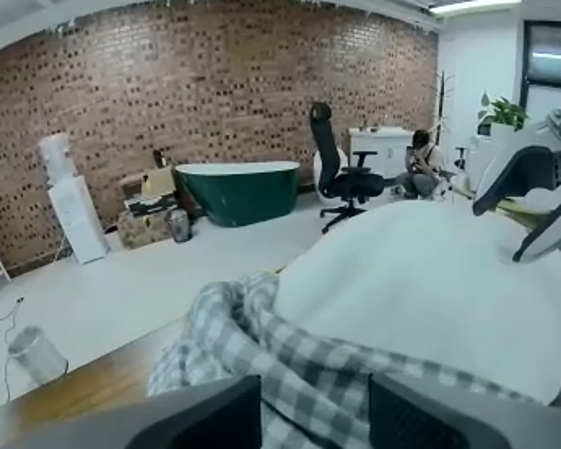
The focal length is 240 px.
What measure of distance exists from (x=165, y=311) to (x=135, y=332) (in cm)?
24.0

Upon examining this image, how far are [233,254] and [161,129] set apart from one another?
5.333ft

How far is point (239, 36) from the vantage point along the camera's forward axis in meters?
2.517

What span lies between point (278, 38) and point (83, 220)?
114.07 inches

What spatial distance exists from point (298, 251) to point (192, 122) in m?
1.863

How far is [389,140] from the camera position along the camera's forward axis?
3273 millimetres

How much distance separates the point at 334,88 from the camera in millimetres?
3167

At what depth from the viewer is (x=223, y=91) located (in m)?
2.678

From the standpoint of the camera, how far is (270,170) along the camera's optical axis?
8.478 feet

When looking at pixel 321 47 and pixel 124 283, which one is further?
pixel 321 47

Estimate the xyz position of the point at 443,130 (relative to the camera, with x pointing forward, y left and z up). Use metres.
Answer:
(3.756, -2.799, 1.745)

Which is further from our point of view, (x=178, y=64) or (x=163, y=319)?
(x=178, y=64)

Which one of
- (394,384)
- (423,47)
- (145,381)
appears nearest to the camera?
(394,384)

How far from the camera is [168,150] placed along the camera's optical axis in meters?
2.664

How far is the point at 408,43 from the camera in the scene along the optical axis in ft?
10.913

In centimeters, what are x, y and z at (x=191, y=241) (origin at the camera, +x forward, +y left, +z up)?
(245.5, 90.2, -15.9)

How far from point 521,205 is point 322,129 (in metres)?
1.671

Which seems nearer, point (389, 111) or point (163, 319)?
point (163, 319)

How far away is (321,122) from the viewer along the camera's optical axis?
2135 mm

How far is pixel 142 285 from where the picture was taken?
186.5 centimetres

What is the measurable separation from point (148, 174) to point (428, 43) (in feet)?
15.659

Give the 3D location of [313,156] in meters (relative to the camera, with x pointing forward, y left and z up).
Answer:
(3.384, -0.435, 0.939)

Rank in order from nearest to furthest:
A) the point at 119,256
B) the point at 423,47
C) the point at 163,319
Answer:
the point at 163,319 < the point at 119,256 < the point at 423,47
